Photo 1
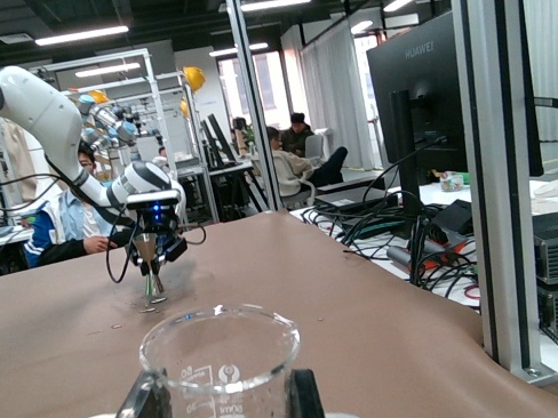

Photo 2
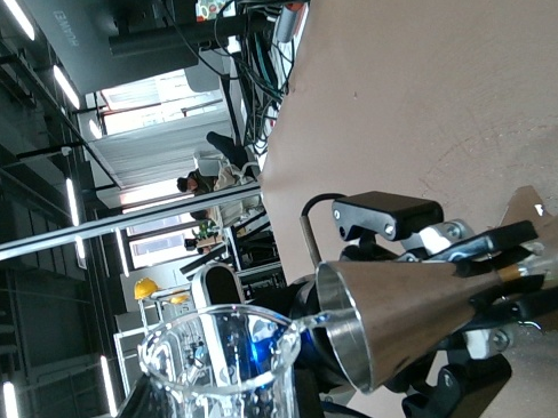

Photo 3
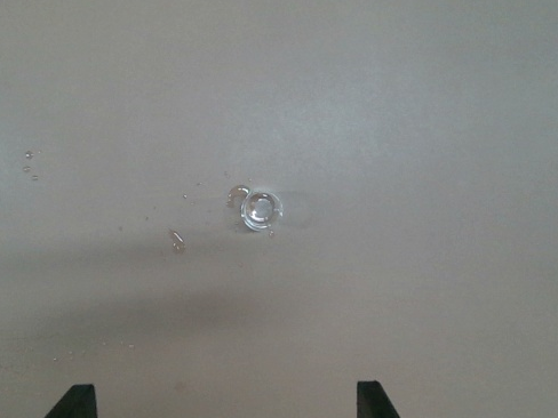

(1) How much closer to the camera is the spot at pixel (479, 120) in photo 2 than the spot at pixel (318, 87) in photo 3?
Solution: 23.4 cm
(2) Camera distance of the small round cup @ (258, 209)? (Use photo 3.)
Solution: Roughly 59.5 cm
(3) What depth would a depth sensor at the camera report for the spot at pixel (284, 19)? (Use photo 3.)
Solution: Roughly 57.8 cm
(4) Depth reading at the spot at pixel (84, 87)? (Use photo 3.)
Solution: Roughly 56.8 cm
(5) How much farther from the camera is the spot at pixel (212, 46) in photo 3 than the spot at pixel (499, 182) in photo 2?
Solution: 22.6 cm
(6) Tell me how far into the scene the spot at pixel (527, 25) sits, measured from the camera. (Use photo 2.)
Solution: Roughly 29.0 cm
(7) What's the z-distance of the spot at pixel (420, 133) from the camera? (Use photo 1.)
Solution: Roughly 105.2 cm
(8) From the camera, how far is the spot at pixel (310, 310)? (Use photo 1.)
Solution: Roughly 71.7 cm
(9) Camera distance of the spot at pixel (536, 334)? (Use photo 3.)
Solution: Roughly 63.2 cm
